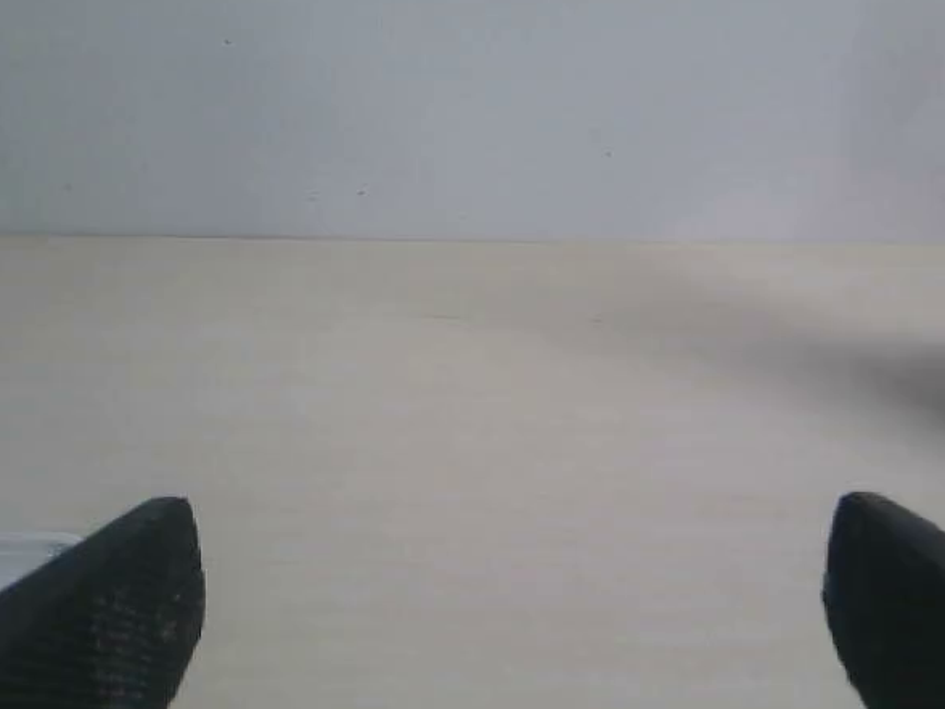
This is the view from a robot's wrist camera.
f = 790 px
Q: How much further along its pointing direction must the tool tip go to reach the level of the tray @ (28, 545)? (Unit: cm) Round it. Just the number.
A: 21
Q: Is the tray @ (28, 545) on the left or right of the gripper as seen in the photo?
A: left
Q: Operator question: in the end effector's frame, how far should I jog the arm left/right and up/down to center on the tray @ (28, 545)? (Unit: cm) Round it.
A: left: 22, down: 15
